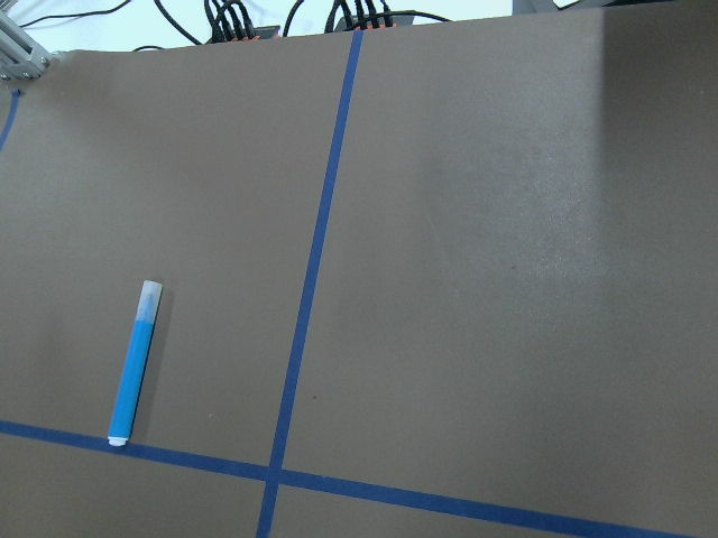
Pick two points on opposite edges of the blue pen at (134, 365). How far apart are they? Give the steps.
Real size ≈ 13.2 cm
Endpoints: (116, 445), (154, 282)
Size in pixels = √((154 − 116)² + (445 − 282)²) = 167 px
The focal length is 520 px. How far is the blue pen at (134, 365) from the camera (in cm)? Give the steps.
Distance = focal length × real size ÷ size in pixels = 520 × 13.2 ÷ 167 = 41.1 cm
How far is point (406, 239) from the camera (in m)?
0.408
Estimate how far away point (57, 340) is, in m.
0.462
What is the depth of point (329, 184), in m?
0.445
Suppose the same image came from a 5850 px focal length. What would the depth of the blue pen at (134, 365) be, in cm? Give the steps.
Distance = focal length × real size ÷ size in pixels = 5850 × 13.2 ÷ 167 = 462.4 cm
